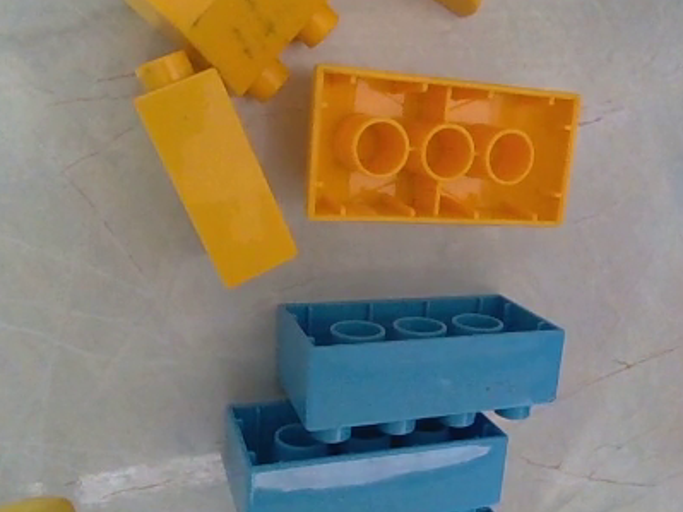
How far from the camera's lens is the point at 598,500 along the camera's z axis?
0.713 ft

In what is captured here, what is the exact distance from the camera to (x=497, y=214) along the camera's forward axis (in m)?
0.157

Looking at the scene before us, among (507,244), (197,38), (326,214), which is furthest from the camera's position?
(507,244)

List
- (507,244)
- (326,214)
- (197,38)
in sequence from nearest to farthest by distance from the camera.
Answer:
(197,38) → (326,214) → (507,244)

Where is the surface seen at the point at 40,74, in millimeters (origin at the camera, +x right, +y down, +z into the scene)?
(-61, -37, 142)

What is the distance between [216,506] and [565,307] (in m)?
0.112

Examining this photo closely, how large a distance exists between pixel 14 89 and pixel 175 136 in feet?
0.140

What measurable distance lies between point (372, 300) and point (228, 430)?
4.8 cm

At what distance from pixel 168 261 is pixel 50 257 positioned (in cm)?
2.4

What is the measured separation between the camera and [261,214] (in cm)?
12.9

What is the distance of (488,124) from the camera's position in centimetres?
15.7

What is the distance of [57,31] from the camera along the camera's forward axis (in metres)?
0.141

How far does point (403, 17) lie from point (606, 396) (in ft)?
0.433

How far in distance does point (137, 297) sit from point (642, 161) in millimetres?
144

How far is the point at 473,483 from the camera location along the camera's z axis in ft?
0.523

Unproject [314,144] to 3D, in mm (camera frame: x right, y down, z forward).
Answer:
(-5, -22, 137)

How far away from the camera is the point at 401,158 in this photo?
145mm

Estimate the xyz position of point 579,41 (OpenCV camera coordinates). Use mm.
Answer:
(63, -57, 176)

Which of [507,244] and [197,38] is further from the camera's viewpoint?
[507,244]

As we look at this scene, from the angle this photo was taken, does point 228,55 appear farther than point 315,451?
No

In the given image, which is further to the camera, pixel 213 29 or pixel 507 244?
pixel 507 244

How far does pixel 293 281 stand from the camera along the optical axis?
0.168m

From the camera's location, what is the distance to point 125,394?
16.2 cm
